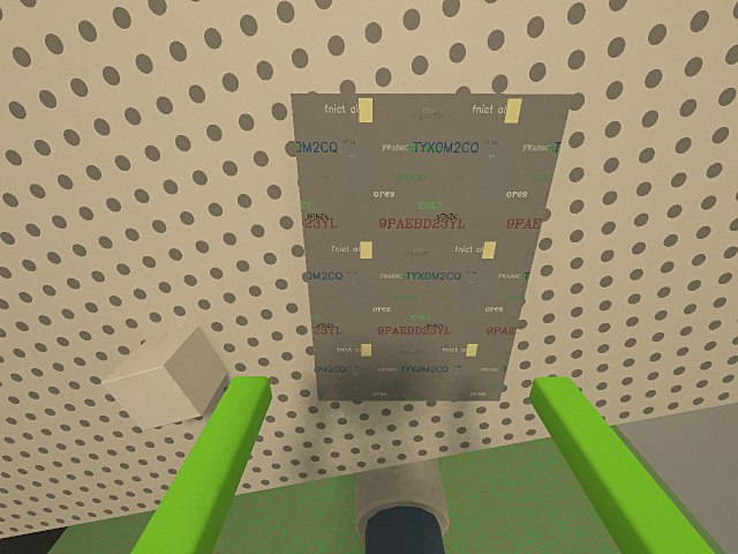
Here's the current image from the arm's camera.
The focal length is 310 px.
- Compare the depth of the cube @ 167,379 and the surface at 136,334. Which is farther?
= surface at 136,334
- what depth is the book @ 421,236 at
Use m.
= 0.18
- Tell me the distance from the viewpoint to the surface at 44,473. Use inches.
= 11
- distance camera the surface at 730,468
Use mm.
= 1431
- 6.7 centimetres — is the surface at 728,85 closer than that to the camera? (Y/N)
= N
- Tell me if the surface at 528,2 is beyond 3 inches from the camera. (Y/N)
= Y
